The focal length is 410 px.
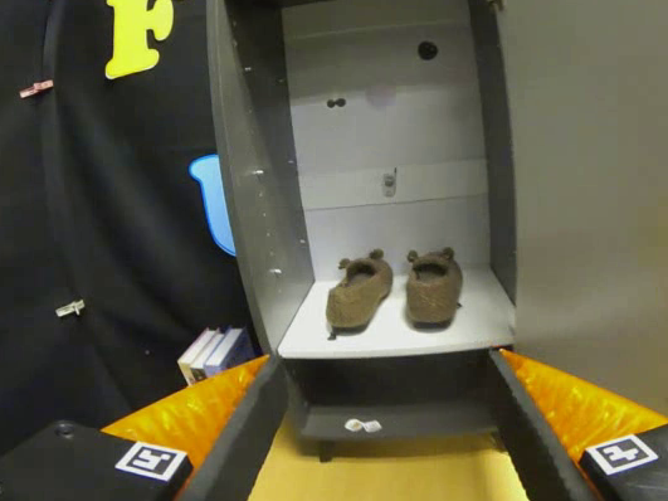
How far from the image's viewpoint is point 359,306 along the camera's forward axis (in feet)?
1.93

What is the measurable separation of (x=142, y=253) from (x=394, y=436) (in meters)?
0.75

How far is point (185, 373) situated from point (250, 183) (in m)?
0.42

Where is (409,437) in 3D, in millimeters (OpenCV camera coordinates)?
(105, 338, 575)

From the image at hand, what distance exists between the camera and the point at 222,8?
416 mm

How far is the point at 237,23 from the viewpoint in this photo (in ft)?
1.52

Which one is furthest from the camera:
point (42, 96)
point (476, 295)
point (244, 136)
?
point (42, 96)

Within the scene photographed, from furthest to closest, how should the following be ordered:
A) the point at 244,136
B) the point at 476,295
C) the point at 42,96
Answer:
the point at 42,96 → the point at 476,295 → the point at 244,136

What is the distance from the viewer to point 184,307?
1.01 m

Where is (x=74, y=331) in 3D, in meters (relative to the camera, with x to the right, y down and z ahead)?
(-0.704, 0.278, 0.943)

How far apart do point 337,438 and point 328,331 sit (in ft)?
0.68

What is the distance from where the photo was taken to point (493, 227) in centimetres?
69.4

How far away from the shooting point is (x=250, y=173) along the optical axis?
0.53m

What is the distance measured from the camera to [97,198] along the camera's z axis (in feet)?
3.11

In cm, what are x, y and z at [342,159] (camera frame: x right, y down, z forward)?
(1.4, -18.6, 72.1)

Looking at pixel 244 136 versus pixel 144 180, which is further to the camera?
pixel 144 180

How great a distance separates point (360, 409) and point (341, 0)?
829 millimetres

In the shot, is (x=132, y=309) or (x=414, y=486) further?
(x=132, y=309)

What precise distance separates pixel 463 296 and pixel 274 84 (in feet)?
1.66

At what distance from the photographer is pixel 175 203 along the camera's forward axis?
970 millimetres

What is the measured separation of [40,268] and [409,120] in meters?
0.97

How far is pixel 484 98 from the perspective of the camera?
624 millimetres

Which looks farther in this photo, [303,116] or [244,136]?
[303,116]
